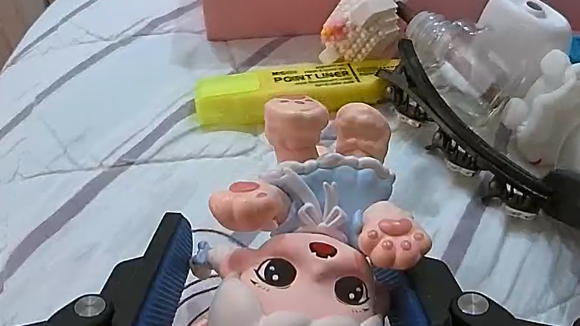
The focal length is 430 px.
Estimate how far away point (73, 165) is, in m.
0.16
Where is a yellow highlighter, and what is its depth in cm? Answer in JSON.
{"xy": [234, 100], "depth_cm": 17.7}
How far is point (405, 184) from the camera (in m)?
0.16
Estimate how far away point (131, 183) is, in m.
0.16
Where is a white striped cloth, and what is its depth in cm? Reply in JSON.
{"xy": [90, 141], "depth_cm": 17.2}
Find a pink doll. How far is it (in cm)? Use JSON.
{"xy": [292, 324], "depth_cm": 7.5}
